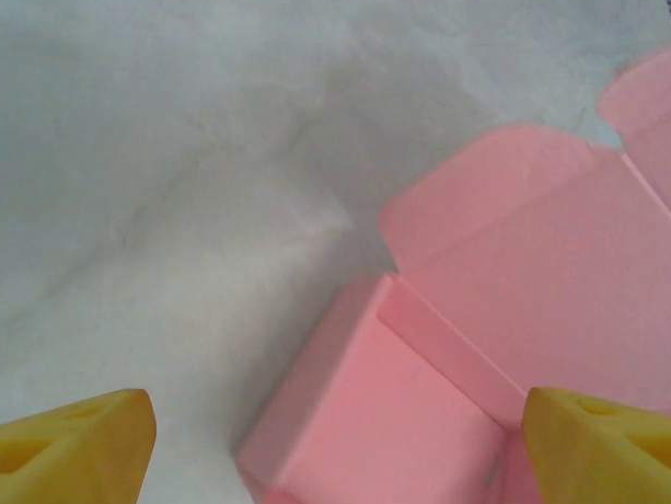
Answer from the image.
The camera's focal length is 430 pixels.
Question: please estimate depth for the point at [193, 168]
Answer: roughly 207 millimeters

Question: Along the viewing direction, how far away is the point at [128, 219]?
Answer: roughly 189 millimeters

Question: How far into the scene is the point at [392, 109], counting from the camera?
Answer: roughly 275 millimeters

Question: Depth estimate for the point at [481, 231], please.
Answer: roughly 172 millimeters

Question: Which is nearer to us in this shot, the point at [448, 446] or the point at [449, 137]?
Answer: the point at [448, 446]

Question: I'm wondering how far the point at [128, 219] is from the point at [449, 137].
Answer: roughly 211 millimeters

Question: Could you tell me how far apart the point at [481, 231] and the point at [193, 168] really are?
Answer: roughly 136 millimeters

